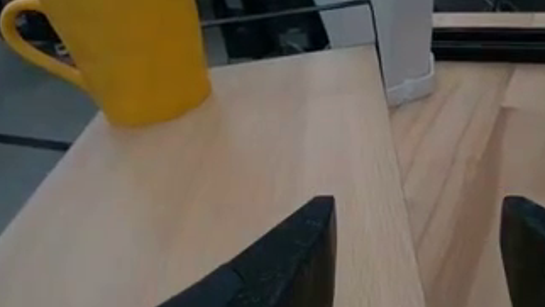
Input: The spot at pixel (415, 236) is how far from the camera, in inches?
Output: 17.0 in or so.
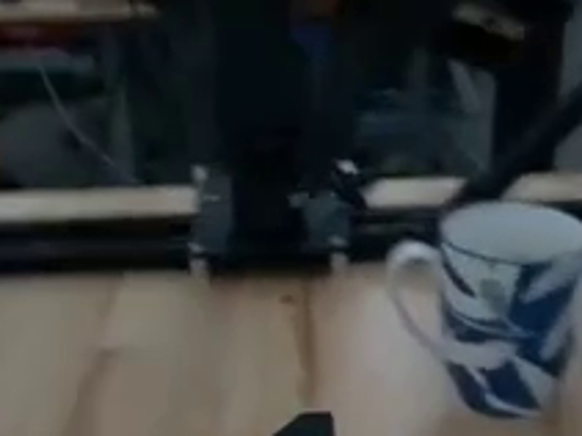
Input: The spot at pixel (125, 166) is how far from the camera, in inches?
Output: 128.8 in or so.
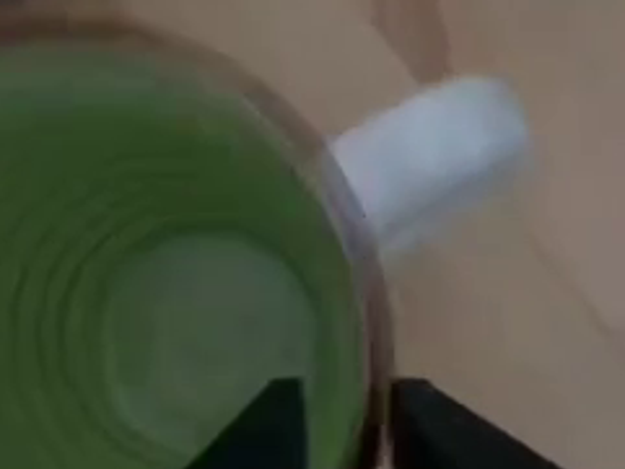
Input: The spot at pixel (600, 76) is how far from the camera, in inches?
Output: 13.6 in or so.
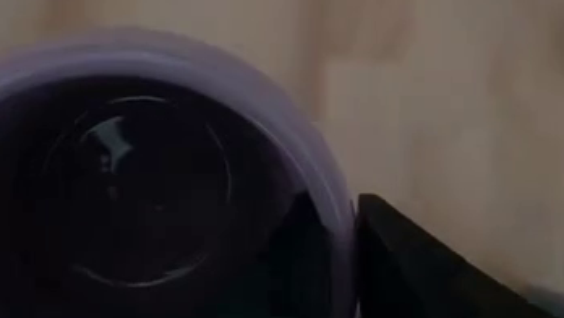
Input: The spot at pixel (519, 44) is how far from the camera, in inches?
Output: 11.2 in or so.
